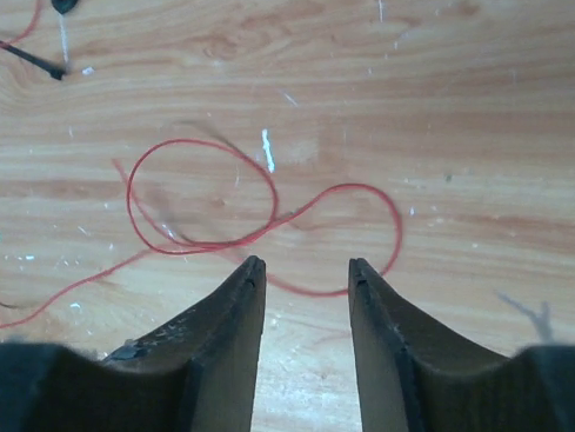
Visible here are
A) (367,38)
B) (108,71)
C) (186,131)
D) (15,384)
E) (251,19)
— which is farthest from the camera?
(108,71)

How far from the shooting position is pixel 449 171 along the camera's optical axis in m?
0.240

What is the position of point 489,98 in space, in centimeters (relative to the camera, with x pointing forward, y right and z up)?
(23.0, 10.5, 6.1)

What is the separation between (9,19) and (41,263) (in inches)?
7.55

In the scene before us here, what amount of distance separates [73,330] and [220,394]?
31.6 cm

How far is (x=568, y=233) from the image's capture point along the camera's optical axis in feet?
0.720

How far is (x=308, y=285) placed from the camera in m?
0.276

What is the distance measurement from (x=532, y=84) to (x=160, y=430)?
0.235 metres

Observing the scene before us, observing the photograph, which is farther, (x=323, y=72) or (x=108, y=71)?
(x=108, y=71)

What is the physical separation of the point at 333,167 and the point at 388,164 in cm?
3.2

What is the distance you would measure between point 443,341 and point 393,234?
0.585 ft

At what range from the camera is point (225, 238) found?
0.974 ft

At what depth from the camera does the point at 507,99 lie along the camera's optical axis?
0.227 metres

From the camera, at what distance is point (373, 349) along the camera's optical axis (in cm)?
9.7

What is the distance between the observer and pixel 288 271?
0.921ft

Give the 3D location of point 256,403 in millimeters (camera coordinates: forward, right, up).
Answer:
(295, -19, -119)

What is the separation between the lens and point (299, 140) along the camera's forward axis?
0.273 meters

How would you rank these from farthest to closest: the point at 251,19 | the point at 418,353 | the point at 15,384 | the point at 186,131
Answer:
the point at 186,131, the point at 251,19, the point at 418,353, the point at 15,384

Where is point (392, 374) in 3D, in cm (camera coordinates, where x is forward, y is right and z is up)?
(7.5, 1.7, -2.6)

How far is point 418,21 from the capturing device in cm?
24.2

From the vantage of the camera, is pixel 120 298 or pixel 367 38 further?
pixel 120 298

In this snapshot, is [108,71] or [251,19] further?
[108,71]

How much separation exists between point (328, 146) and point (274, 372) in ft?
0.471
